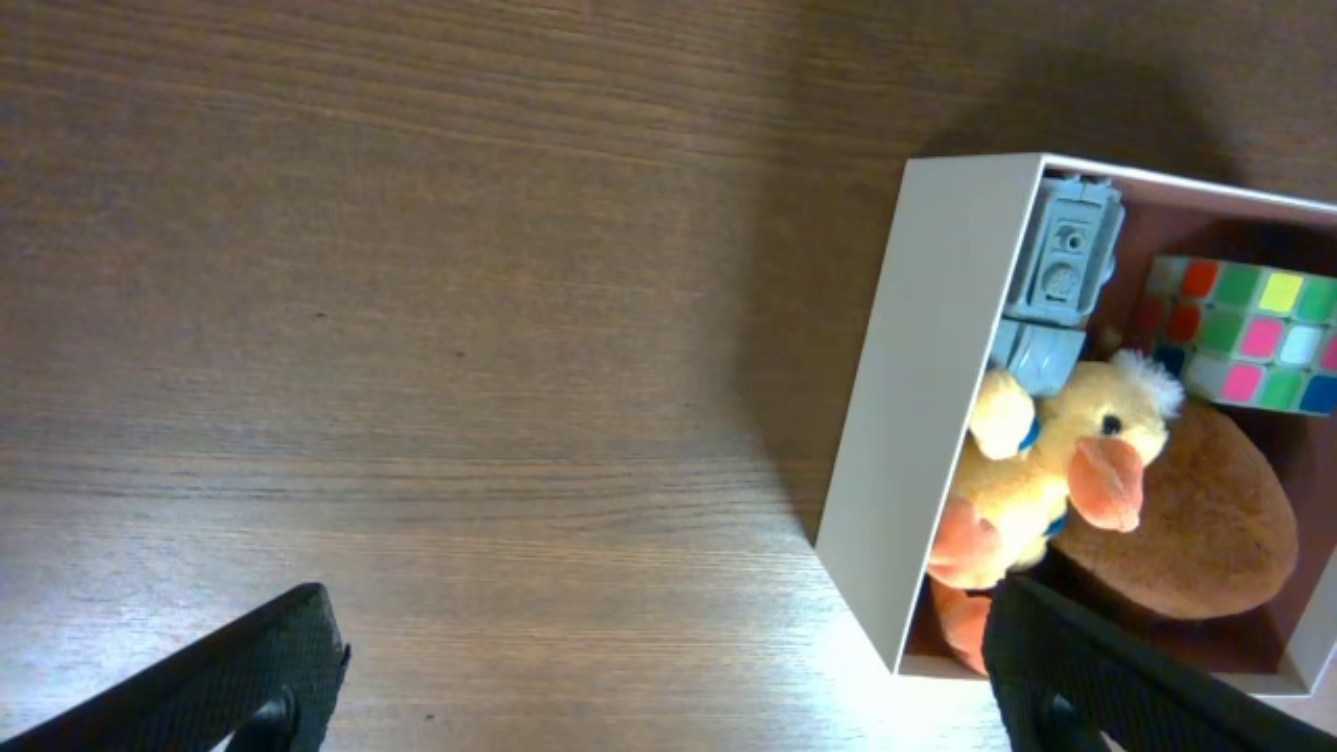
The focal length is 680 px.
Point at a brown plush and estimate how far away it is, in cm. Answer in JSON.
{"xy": [1200, 565], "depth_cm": 26.1}
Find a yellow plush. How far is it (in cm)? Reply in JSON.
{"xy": [1060, 450], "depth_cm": 25.6}
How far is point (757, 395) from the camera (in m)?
0.32
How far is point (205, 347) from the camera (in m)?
0.28
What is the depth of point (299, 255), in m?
0.28
